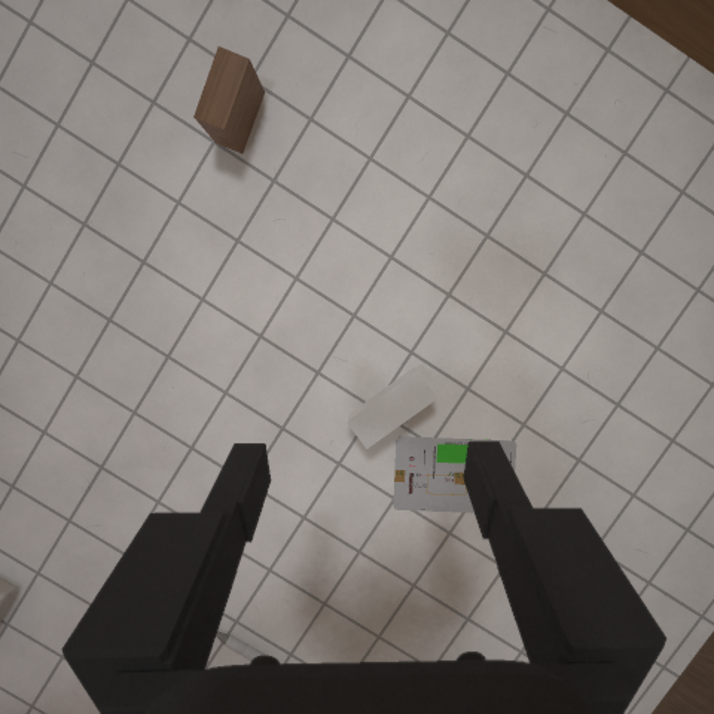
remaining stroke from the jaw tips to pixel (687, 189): 17.0 centimetres
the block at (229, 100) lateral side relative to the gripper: left
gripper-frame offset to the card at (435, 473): 4.8 centimetres to the right, then 10.1 centimetres down, then 10.1 centimetres forward
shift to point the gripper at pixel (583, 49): 14.5 centimetres to the right, then 16.8 centimetres up
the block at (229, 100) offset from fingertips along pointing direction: 16.3 centimetres
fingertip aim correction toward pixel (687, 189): 21.9 centimetres to the right, then 8.4 centimetres up
